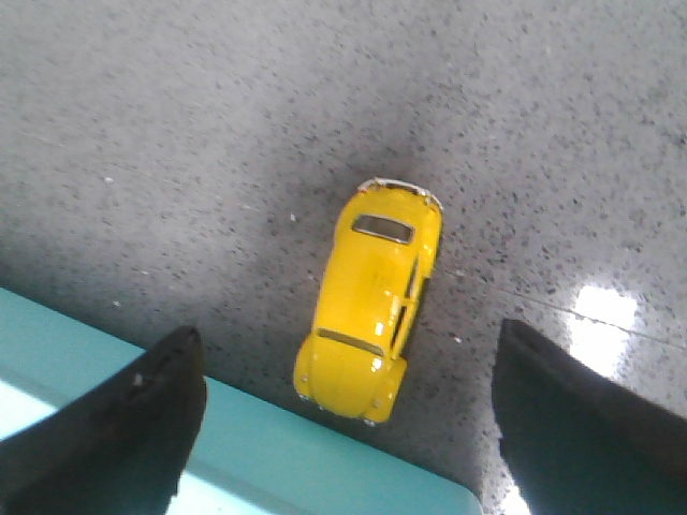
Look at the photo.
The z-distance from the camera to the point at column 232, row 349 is 26.5 centimeters.
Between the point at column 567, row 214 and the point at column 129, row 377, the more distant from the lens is the point at column 567, row 214.
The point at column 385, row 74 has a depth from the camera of 25.7 centimeters.
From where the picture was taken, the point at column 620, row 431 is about 7.2 centimeters away.
